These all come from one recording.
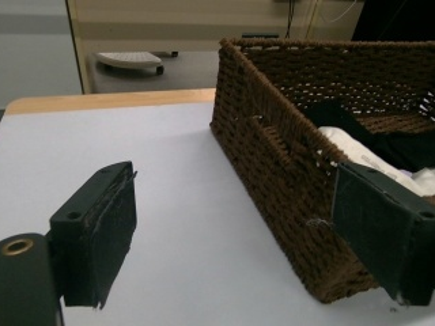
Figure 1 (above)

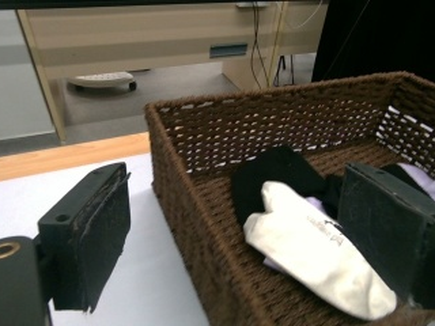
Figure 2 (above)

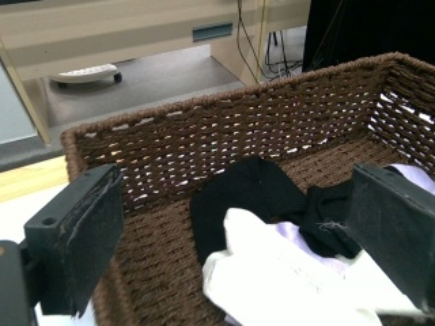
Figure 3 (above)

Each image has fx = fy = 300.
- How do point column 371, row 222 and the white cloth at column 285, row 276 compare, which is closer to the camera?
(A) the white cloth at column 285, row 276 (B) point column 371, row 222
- B
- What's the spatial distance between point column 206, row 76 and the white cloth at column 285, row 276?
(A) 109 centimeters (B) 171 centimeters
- B
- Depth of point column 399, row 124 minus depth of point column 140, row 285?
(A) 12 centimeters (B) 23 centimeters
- A
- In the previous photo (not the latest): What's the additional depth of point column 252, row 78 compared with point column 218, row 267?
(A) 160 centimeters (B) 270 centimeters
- A
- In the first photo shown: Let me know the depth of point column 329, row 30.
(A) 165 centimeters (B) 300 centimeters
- A
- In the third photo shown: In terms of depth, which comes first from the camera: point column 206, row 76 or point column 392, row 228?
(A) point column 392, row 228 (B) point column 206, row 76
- A
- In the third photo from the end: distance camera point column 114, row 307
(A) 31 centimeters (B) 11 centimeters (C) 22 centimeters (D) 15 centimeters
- C
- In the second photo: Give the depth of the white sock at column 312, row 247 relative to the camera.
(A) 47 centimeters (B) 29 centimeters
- B
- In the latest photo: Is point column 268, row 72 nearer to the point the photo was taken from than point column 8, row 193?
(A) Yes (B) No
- B
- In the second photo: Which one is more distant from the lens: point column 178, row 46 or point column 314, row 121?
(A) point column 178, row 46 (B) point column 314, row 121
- A
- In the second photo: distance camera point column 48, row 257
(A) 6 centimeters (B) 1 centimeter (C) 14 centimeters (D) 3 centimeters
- A
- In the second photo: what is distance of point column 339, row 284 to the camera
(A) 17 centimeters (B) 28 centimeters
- B
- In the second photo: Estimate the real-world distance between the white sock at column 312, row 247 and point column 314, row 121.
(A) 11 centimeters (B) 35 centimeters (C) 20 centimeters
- C
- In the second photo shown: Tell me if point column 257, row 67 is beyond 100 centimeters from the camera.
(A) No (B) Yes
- B
